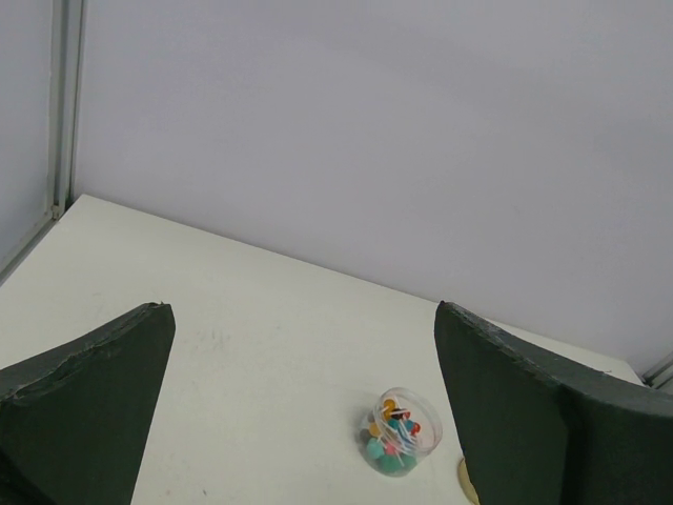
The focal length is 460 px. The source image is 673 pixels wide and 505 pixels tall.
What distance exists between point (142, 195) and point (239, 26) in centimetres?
31.3

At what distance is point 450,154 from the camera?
2.330 feet

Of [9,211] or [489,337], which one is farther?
[9,211]

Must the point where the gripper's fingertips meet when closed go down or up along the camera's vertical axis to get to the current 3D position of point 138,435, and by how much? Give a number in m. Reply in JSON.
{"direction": "down", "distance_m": 0.029}

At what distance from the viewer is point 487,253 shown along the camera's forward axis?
813 mm

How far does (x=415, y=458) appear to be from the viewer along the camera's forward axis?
528 mm

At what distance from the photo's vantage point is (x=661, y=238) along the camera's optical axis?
802mm

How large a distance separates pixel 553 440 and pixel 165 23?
671 mm

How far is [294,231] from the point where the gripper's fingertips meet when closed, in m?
0.64

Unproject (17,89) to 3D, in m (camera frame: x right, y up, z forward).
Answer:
(-0.390, 0.199, 0.529)

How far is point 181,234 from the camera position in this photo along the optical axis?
73.5cm

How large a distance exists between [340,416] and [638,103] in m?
0.60

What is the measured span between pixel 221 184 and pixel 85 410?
2.198ft

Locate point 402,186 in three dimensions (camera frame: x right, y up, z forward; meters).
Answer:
(0.103, 0.105, 0.739)

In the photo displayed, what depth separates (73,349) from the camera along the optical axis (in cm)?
9.6

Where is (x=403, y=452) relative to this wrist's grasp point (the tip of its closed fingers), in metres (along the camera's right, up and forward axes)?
(0.088, -0.208, 0.374)

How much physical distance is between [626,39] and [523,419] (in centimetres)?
70.8

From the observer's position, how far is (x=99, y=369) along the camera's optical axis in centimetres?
9.5

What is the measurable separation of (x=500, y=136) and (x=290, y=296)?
1.303 ft

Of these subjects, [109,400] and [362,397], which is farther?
[362,397]

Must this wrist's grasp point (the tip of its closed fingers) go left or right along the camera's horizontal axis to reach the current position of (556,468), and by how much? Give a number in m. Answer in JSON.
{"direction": "right", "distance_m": 0.049}

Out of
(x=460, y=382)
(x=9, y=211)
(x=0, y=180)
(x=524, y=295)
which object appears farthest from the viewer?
(x=524, y=295)

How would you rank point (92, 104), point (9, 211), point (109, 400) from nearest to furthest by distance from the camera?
1. point (109, 400)
2. point (9, 211)
3. point (92, 104)

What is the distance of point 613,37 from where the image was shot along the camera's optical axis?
622 millimetres

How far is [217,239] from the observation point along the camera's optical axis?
2.499 ft

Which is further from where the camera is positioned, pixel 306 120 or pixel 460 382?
pixel 306 120

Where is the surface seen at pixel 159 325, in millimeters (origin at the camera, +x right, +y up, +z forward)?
(-53, -22, 134)
